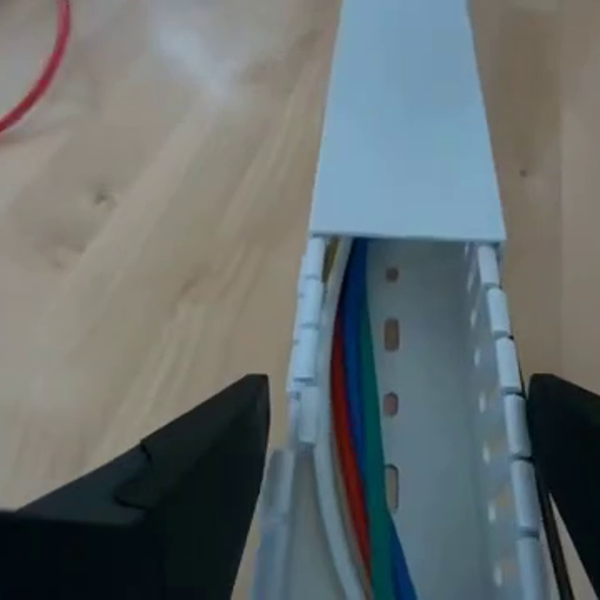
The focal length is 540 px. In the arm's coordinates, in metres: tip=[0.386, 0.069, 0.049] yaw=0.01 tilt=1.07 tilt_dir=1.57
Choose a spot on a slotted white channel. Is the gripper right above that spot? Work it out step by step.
Slotted white channel: pixel (405, 152)
Where the gripper would land: (393, 484)
Offset right in the picture: about 0.003 m
Offset up in the picture: about 0.072 m
Picture right, in the arm's axes = (cos(yaw), sin(yaw)) = (cos(0.01), sin(0.01)) = (1.000, 0.010)
Picture up, in the arm's axes = (-sin(yaw), cos(yaw)) = (-0.010, 1.000)
Move = offset right * picture right + offset up * picture up = 0.003 * (1.000, 0.010) + 0.072 * (-0.010, 1.000) = (0.002, 0.072) m
Target = tip + move = (0.386, 0.069) + (0.002, 0.072) = (0.388, 0.141) m
Length of the move = sqrt(0.002^2 + 0.072^2) = 0.072 m
Lined up (within 0.02 m)? 0.072 >= 0.02, so no
